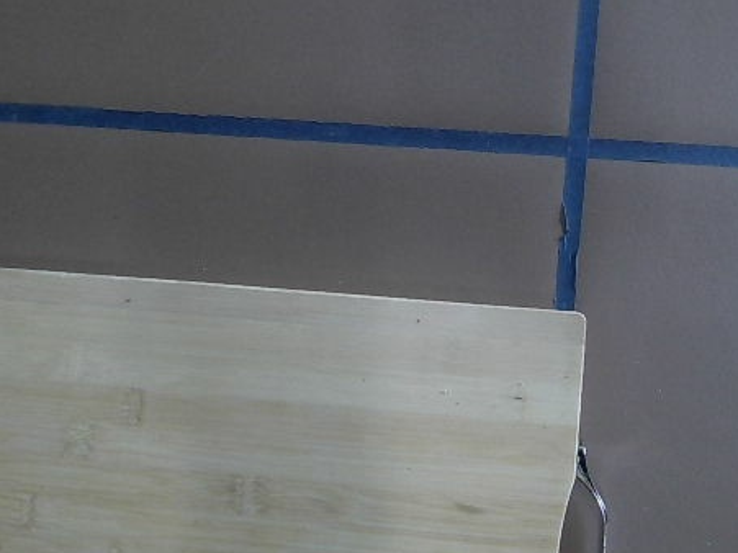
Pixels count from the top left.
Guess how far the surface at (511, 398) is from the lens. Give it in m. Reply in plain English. Measured from the camera, the surface at (511, 398) is 0.37m away.
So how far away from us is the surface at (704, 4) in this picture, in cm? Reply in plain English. The estimated depth of the surface at (704, 4) from the camera is 37cm.
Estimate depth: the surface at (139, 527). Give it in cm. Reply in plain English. The surface at (139, 527) lies at roughly 38cm from the camera.
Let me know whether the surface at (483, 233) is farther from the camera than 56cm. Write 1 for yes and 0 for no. 0
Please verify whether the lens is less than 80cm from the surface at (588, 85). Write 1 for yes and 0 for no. 1
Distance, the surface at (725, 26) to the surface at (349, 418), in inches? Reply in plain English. The surface at (725, 26) and the surface at (349, 418) sit about 11in from each other.
